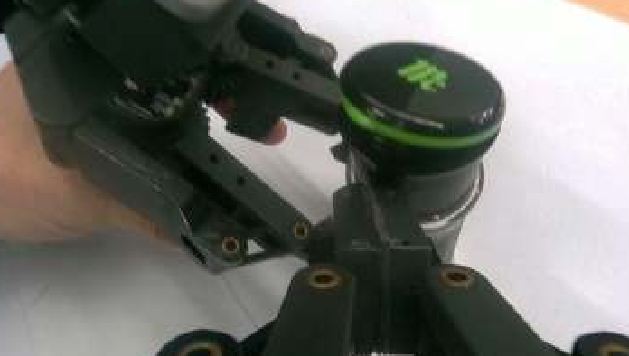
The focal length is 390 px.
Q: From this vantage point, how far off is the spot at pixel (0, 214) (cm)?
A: 13.9 cm
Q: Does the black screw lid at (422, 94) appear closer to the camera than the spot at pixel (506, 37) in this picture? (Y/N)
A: Y
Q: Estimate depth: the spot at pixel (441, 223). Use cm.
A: 9.7 cm
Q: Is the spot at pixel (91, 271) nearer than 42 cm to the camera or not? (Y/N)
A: Y
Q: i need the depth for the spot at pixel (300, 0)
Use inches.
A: 12.8 in
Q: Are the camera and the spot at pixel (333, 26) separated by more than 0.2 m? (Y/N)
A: Y
